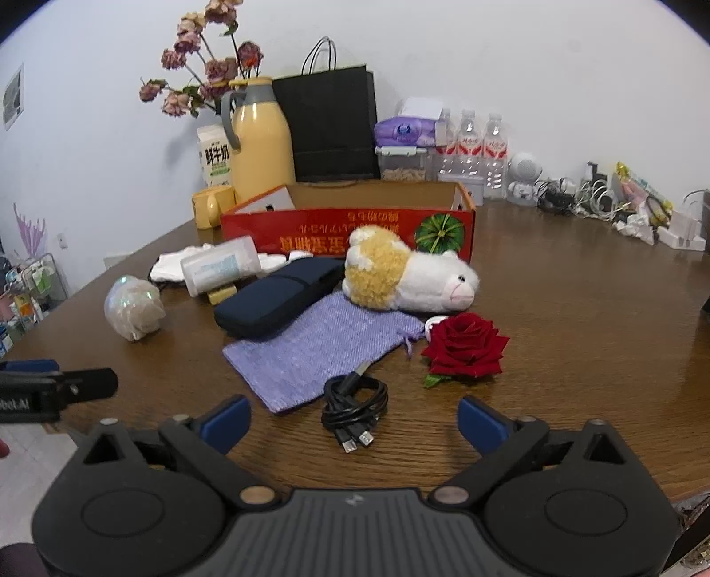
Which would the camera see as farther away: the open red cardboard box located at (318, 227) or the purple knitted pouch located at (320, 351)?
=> the open red cardboard box
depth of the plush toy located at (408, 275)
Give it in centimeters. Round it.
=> 27 cm
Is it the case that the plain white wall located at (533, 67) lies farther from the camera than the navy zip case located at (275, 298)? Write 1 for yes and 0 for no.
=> 1
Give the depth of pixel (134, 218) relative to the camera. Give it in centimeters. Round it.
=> 101 cm
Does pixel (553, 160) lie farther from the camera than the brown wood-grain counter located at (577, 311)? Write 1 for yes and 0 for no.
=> 1
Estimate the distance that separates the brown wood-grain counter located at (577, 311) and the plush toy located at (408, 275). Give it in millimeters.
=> 187 mm
